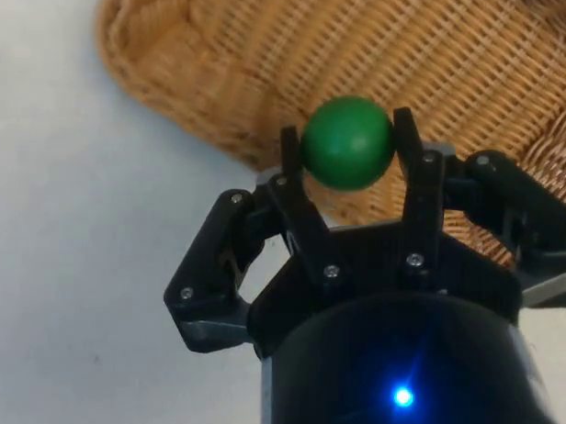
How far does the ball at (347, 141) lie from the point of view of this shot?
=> 206 millimeters.
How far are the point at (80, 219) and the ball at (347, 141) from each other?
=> 249 millimeters.
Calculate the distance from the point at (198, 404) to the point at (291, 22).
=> 322 millimeters.
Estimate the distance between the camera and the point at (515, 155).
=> 379 millimeters.
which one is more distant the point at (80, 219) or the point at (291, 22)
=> The point at (80, 219).
